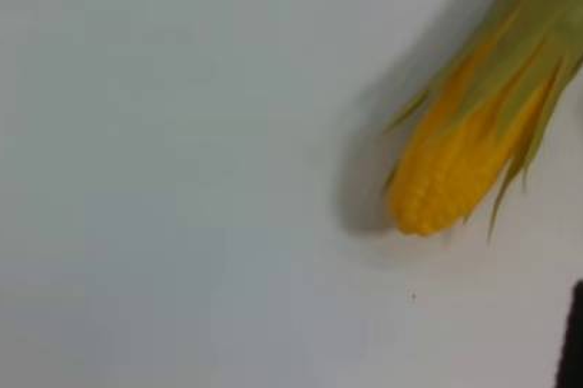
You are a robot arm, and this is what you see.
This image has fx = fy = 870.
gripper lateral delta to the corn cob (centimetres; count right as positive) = 14
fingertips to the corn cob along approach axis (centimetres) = 25
